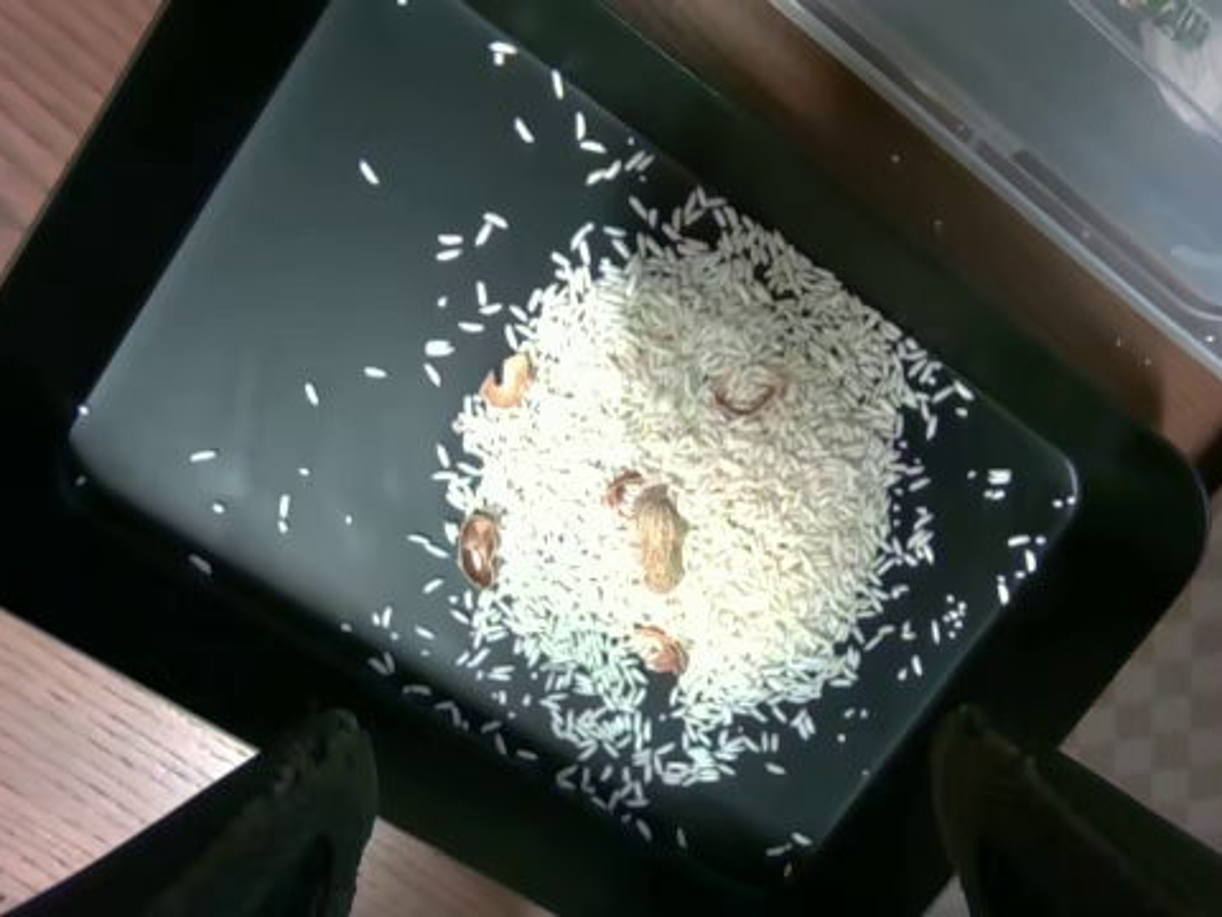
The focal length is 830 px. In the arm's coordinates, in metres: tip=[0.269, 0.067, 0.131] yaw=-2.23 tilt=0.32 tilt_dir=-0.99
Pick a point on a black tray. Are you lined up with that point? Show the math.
Black tray: at (72, 548)
Spot straight below the gripper: (593, 505)
Offset right in the picture: about -0.135 m
Offset up in the picture: about -0.009 m
Picture right, in the arm's axes = (cos(yaw), sin(yaw)) = (cos(-2.23), sin(-2.23)) = (-0.612, -0.790)
Picture up, in the arm's axes = (-sin(yaw), cos(yaw)) = (0.790, -0.612)
Move = offset right * picture right + offset up * picture up = -0.135 * (-0.612, -0.790) + (-0.009) * (0.790, -0.612) = (0.076, 0.112) m
Goal = tip + move = (0.269, 0.067) + (0.076, 0.112) = (0.345, 0.179) m
Length of the move = sqrt(0.076^2 + 0.112^2) = 0.135 m
Lined up (within 0.02 m)? 0.135 >= 0.02, so no
